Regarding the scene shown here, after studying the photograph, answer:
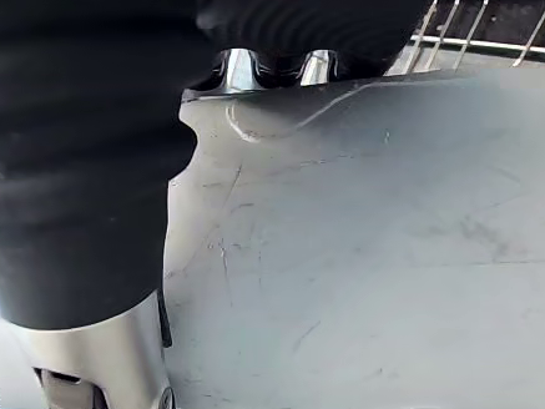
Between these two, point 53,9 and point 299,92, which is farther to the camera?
point 299,92

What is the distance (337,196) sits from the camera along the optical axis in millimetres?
84

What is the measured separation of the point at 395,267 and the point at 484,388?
1.39 inches

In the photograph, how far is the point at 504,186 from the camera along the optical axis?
3.24 inches

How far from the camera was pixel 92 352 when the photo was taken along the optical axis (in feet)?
0.197

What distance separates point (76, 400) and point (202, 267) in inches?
1.41

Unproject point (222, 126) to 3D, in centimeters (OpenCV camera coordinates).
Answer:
(-1.2, -1.8, 9.0)

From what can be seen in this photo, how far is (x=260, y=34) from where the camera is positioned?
2.85 inches

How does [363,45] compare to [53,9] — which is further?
[363,45]

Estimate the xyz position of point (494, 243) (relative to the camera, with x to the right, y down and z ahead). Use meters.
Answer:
(0.045, 0.008, 0.081)

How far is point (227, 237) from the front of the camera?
3.25 inches

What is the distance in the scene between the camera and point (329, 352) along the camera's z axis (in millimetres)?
84

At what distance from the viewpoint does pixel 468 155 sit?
8.3 cm

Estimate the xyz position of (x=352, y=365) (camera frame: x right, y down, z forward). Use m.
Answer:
(0.018, 0.037, 0.085)

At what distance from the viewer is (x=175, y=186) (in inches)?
3.40

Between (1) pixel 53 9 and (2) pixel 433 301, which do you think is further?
(2) pixel 433 301

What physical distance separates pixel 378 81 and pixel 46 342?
0.085 m

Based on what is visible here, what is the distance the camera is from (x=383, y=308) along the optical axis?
0.083m

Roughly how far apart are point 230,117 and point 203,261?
35 mm

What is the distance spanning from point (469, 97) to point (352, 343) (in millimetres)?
58

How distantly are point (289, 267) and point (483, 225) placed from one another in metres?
0.040
